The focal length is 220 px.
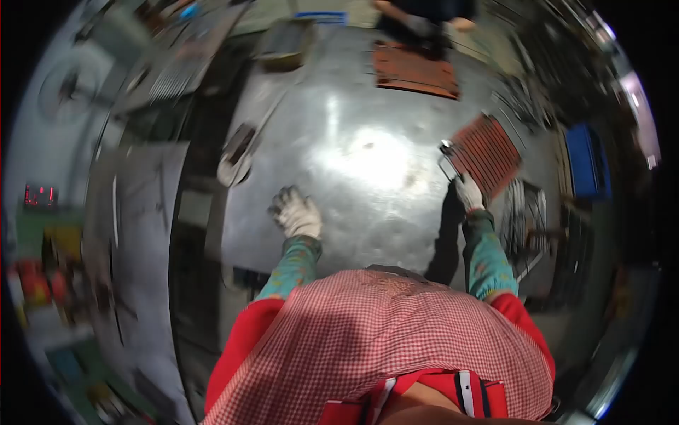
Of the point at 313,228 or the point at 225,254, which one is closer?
the point at 313,228

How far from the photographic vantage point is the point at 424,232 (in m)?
0.583

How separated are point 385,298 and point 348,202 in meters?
0.374

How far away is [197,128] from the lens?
147.4 cm

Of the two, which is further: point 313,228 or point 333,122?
point 333,122

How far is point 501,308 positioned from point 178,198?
0.744 metres

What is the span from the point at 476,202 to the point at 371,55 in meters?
0.599

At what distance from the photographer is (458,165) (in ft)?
1.870

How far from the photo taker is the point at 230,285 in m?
1.289

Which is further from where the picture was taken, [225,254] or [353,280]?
[225,254]

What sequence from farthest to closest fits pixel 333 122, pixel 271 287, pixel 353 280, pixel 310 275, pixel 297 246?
pixel 333 122
pixel 297 246
pixel 310 275
pixel 271 287
pixel 353 280

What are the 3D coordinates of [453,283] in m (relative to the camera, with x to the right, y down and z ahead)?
(0.364, 0.206, 0.570)

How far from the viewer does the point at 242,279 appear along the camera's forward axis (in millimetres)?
1278

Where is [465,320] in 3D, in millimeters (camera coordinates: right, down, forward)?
(149, 119, 194)

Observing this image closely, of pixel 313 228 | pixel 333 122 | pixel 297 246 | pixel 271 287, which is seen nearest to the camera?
pixel 271 287

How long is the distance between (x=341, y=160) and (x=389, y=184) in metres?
0.149

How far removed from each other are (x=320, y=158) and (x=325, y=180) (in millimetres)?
65

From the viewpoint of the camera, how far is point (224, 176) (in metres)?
0.612

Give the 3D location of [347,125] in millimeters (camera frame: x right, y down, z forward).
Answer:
(39, -268, 607)

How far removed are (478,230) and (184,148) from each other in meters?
0.774

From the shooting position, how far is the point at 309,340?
185 mm

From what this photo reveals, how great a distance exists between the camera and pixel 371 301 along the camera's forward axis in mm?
237

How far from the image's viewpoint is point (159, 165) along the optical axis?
0.490 meters
